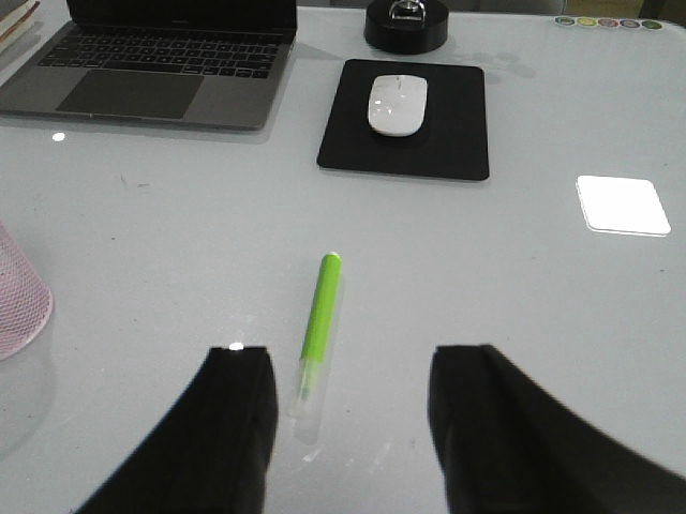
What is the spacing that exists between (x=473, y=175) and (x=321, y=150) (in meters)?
0.149

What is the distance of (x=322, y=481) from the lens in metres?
0.312

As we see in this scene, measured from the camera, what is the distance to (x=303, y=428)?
33.4 cm

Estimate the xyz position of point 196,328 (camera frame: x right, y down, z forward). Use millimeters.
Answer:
(-104, 61, 385)

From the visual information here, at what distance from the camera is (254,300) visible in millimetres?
402

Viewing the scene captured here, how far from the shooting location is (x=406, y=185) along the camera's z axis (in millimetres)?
491

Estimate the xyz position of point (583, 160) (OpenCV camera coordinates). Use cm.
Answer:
(23.7, -8.2, 51.5)

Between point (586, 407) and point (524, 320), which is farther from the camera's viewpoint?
point (524, 320)

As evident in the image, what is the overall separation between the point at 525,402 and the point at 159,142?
512 mm

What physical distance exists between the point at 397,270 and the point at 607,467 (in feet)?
1.148

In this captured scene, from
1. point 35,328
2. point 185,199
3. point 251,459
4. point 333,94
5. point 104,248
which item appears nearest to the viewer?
point 251,459

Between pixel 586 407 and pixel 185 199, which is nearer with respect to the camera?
pixel 586 407

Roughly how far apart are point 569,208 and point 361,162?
0.193 m

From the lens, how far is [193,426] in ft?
0.282

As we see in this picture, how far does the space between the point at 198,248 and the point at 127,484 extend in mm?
376

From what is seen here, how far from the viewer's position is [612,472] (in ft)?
0.234

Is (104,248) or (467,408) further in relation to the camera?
(104,248)

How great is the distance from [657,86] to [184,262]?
555 millimetres

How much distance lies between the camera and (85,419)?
339mm

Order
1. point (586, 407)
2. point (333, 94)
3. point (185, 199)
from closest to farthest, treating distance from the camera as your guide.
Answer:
point (586, 407) < point (185, 199) < point (333, 94)

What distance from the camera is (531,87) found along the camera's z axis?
0.606 metres

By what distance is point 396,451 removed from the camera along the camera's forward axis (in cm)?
32.4

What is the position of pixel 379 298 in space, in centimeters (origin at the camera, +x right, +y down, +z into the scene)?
(3.1, 4.1, 40.3)
